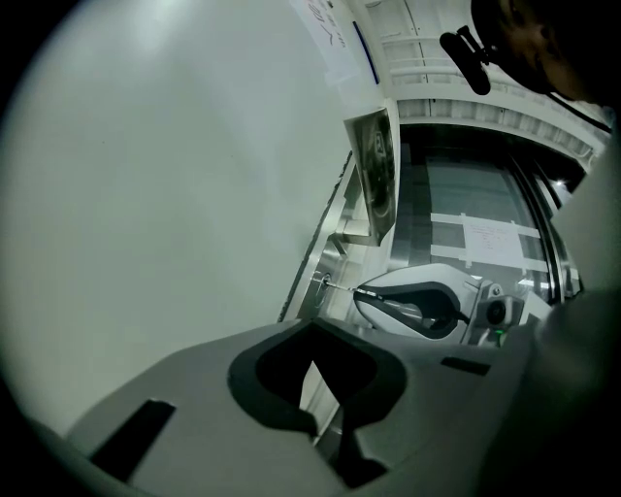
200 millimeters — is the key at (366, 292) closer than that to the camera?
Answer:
Yes
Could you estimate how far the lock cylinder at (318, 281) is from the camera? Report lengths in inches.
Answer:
Approximately 5.7 inches
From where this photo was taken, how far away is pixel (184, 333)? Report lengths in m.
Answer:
Approximately 0.058 meters
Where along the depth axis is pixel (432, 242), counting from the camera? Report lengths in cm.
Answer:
Approximately 53.7 centimeters
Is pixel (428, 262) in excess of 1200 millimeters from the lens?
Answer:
No
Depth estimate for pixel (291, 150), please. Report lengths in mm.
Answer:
Approximately 104 millimeters
